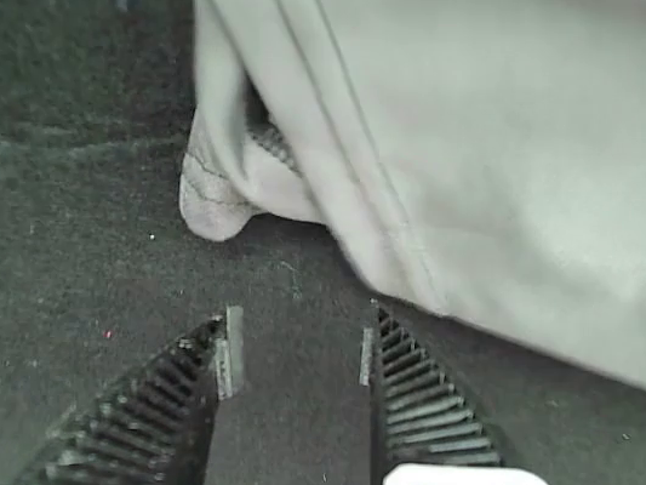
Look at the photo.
### Seen from the camera, which is farther off, the surface at [595, 272] or the surface at [605, 469]?
surface at [605, 469]

### Depth of the surface at [159, 440] from the viewer in inches?
3.5

### How far does the surface at [115, 457] sit from the surface at [336, 464] in inches?
5.7

### Estimate the depth separation of the surface at [336, 464] relative to the surface at [556, 115]. Use inches.
2.1

### The surface at [115, 457] and the surface at [619, 474]: which of them is farther from the lens?
surface at [619, 474]

